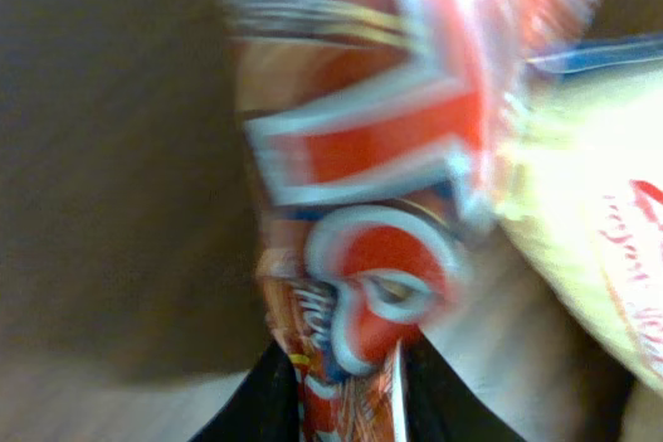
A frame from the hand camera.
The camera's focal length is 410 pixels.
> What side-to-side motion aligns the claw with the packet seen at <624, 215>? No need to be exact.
Right 3 inches
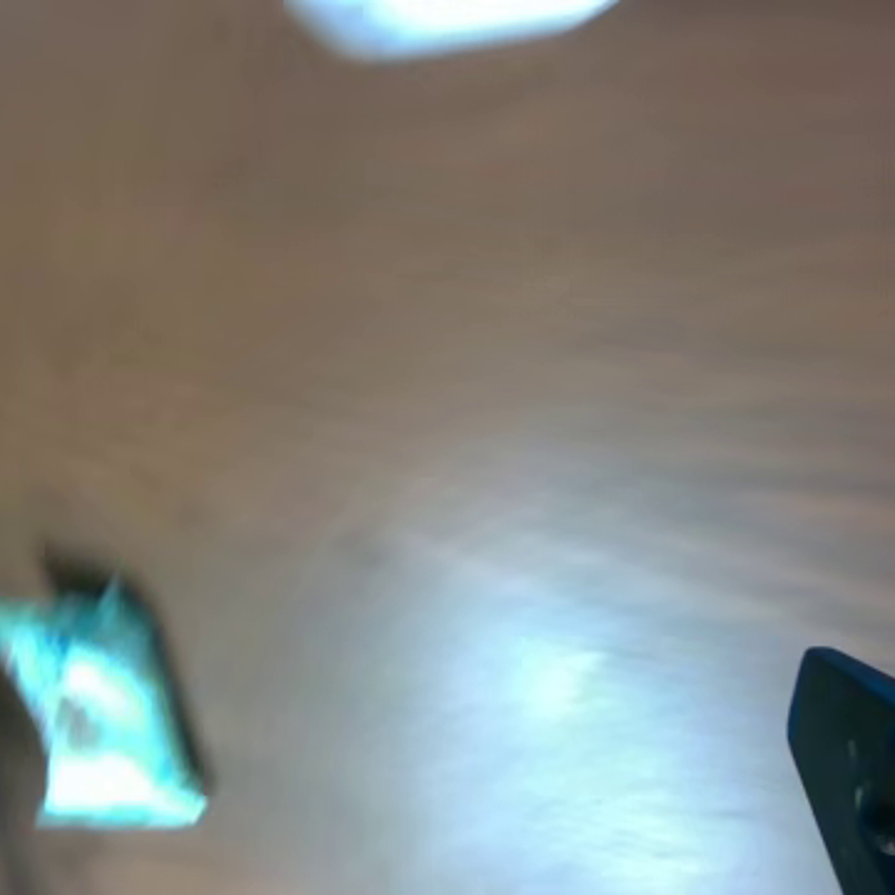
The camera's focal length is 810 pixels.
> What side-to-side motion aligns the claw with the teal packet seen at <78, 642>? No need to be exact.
Left 5 inches
